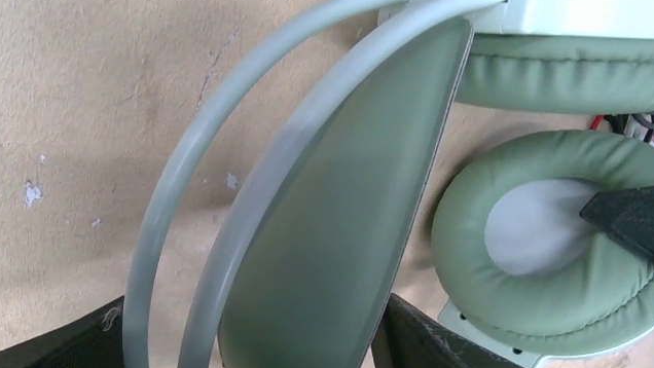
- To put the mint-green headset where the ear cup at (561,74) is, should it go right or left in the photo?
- right
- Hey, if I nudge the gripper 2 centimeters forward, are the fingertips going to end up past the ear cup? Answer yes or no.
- no
